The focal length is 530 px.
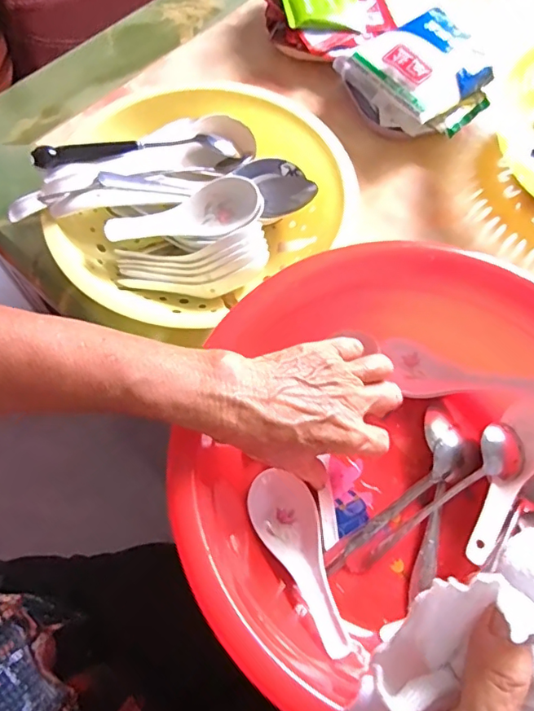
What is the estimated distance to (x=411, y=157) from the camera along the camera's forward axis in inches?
21.14

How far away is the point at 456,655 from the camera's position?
0.733 ft

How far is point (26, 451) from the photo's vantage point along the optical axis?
33.91 inches

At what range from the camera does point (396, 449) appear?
415 millimetres

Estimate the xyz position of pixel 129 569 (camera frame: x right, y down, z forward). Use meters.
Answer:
(-0.127, 0.197, 0.489)

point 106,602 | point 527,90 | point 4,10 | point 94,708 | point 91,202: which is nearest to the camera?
point 94,708

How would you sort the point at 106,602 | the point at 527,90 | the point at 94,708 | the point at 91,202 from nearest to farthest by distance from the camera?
1. the point at 94,708
2. the point at 91,202
3. the point at 106,602
4. the point at 527,90

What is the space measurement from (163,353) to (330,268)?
14.5 cm

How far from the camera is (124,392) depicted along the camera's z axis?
0.920 ft

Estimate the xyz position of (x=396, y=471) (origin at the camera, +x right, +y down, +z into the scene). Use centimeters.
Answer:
(9.9, 8.8, 40.8)

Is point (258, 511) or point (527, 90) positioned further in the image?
point (527, 90)

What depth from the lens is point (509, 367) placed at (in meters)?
0.40

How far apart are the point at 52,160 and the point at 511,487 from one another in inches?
17.05

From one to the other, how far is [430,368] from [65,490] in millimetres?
654

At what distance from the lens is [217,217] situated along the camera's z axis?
448 millimetres

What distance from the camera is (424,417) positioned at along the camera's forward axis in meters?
0.41

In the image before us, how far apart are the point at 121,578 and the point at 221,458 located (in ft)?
0.62

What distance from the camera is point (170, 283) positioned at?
442mm

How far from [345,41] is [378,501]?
48.0 centimetres

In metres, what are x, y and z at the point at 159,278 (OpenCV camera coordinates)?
(-0.091, -0.065, 0.442)

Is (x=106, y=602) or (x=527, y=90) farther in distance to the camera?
(x=527, y=90)

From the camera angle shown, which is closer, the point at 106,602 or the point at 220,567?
the point at 220,567

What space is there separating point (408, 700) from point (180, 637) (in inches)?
12.14
